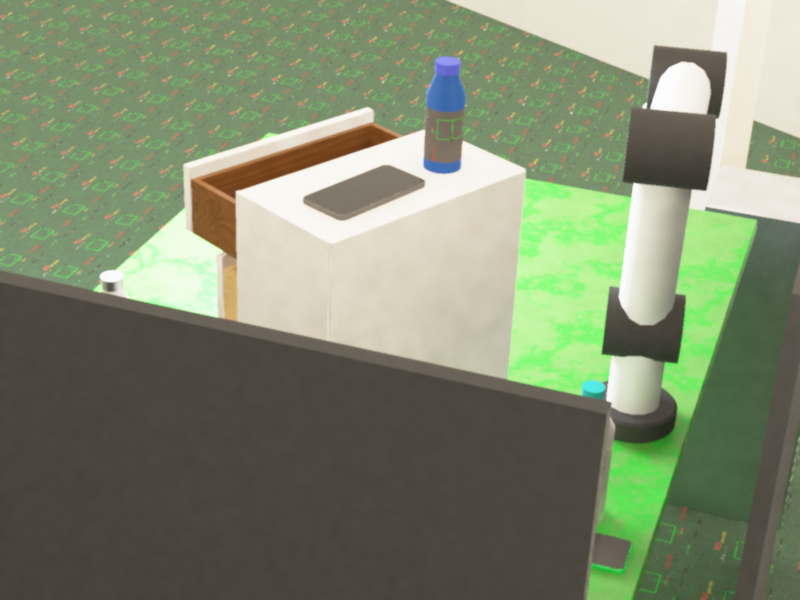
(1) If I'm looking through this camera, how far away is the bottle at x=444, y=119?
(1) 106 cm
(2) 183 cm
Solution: (2)
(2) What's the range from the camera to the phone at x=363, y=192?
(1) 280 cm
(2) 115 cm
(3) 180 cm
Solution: (3)
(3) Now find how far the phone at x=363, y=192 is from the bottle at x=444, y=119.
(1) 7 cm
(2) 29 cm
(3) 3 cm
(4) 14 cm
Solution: (4)
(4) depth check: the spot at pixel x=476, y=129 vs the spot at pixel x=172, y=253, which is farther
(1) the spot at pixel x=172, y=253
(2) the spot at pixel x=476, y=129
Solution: (2)
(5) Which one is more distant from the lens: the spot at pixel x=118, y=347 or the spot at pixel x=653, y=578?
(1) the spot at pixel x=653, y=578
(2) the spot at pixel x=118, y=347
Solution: (1)
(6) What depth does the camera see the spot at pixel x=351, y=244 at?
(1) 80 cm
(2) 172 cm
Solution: (2)
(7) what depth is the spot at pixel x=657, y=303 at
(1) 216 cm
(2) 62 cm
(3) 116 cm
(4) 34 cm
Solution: (1)
